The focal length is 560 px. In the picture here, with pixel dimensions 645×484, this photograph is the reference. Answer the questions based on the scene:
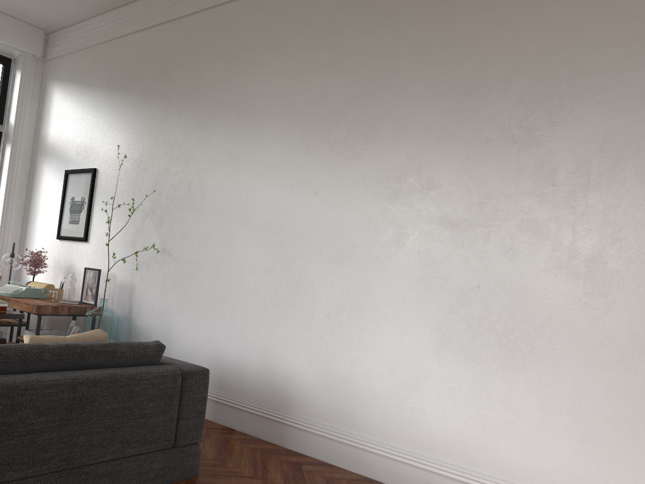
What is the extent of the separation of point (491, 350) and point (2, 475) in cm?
257

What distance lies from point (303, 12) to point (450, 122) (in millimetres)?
1710

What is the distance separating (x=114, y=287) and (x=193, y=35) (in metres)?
2.61

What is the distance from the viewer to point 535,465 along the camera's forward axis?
10.0 feet

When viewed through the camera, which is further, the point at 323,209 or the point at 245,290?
the point at 245,290

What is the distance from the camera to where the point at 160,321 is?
5178mm

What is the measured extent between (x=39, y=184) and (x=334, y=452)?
523 centimetres

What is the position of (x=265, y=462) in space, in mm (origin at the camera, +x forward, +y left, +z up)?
(3724, 380, -1387)

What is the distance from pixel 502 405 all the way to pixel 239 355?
216 centimetres

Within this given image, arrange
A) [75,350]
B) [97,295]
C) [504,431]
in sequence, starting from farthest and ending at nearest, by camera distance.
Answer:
[97,295], [504,431], [75,350]

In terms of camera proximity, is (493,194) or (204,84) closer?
(493,194)

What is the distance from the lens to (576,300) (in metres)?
3.02

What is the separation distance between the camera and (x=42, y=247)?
622 cm

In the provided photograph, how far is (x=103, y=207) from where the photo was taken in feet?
19.6

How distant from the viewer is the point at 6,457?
248 centimetres

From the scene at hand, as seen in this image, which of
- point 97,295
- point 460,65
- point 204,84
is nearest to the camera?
point 460,65

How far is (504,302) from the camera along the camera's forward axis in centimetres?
325

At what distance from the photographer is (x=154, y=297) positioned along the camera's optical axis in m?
5.27

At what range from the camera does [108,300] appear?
18.8 feet

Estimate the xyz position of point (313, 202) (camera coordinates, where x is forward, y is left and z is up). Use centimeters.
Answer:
(421, 7, 39)

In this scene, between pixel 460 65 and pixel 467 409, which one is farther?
pixel 460 65

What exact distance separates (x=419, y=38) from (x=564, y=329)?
6.96 ft

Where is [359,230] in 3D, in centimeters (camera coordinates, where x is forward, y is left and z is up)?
(392, -26, 16)
